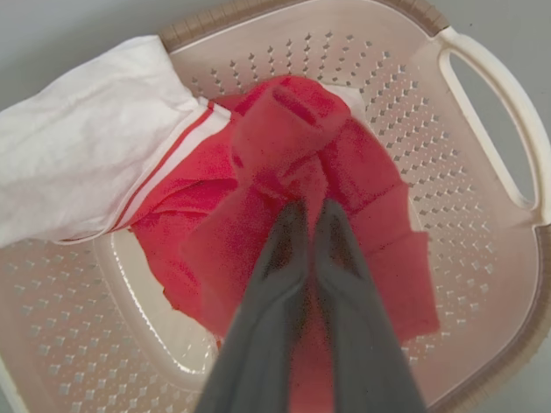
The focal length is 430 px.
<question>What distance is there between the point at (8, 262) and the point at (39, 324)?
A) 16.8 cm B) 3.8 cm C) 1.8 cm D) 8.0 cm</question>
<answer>B</answer>
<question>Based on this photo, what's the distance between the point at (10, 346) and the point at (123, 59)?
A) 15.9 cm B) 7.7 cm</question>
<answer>A</answer>
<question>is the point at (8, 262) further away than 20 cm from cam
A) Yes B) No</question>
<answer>A</answer>
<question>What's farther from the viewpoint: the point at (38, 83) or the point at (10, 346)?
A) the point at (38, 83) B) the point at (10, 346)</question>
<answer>A</answer>
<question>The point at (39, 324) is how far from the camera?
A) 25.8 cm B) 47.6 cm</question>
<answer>A</answer>
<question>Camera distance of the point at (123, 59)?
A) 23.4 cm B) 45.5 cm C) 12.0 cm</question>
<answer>A</answer>
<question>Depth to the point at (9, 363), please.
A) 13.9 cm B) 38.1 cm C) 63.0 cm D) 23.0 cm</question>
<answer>D</answer>
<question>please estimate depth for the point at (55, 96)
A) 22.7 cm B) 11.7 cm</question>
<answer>A</answer>
